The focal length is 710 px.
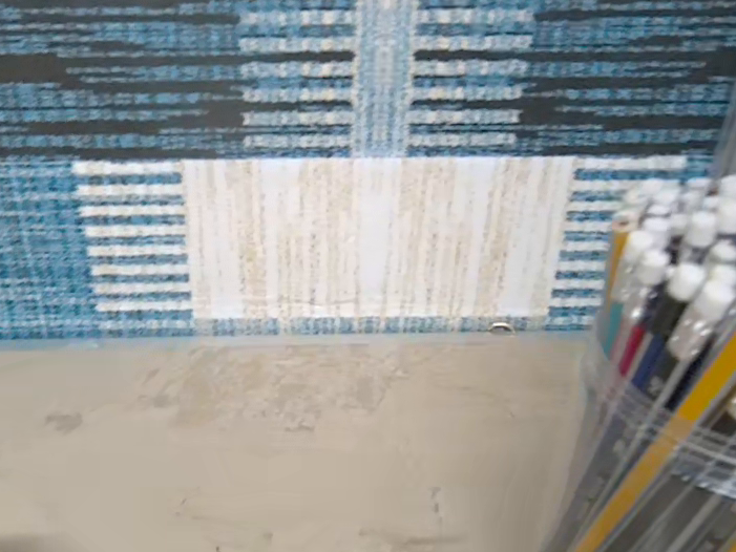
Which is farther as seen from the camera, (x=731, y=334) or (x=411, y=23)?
(x=411, y=23)

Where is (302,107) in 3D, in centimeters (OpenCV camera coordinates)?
(-4.4, -9.6, 44.8)

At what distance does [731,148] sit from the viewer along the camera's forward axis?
487 mm

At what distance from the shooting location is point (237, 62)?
0.43 meters

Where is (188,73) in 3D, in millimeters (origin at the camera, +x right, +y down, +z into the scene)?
(-112, -113, 432)

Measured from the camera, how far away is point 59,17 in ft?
1.34

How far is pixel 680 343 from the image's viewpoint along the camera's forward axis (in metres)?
0.18

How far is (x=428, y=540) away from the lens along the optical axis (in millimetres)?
340

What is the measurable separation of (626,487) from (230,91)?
1.053 ft

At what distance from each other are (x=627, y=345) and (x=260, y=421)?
0.25m

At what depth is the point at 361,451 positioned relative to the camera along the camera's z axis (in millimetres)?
388

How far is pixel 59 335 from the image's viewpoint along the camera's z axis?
1.623ft

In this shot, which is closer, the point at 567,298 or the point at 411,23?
the point at 411,23

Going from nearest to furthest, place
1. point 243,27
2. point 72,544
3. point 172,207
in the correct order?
1. point 72,544
2. point 243,27
3. point 172,207

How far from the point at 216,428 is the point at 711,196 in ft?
0.92

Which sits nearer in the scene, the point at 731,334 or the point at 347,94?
the point at 731,334

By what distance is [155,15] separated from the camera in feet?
1.37

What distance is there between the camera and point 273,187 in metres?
0.47

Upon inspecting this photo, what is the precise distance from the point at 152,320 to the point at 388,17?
24.8cm

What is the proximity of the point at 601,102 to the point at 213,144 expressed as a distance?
0.795 ft

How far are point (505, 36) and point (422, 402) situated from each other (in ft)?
0.68

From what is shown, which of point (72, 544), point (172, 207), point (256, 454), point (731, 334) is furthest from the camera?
point (172, 207)

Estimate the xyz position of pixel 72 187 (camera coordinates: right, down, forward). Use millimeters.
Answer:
(-196, -54, 453)
